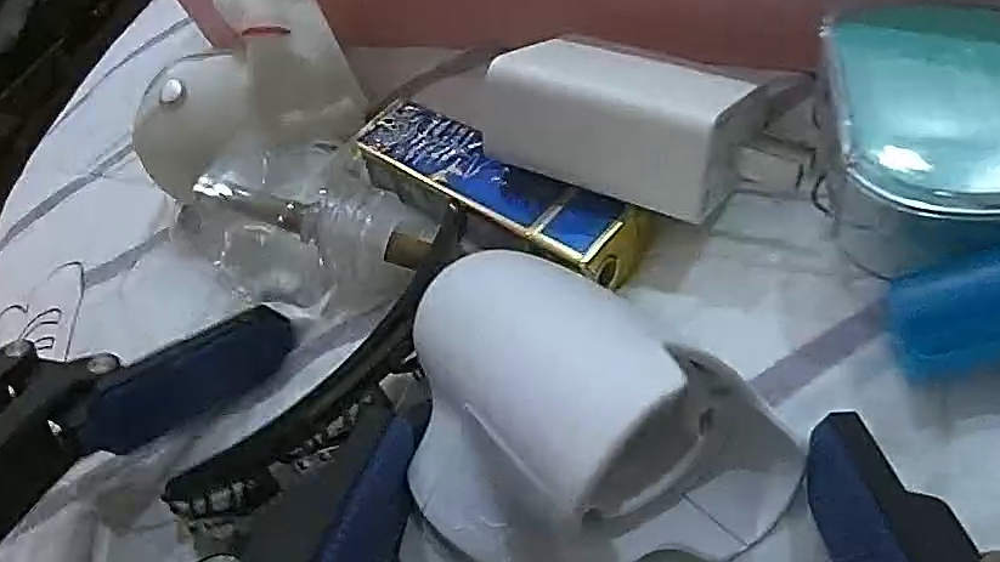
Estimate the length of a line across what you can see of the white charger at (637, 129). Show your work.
Actual size ~ 5.3 cm
Edge pixels: (480, 96), (736, 151)
Apparent size = sqrt((736 - 480)**2 + (151 - 96)**2) = 262 px
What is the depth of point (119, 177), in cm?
22.3
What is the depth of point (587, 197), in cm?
15.3
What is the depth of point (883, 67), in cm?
12.8
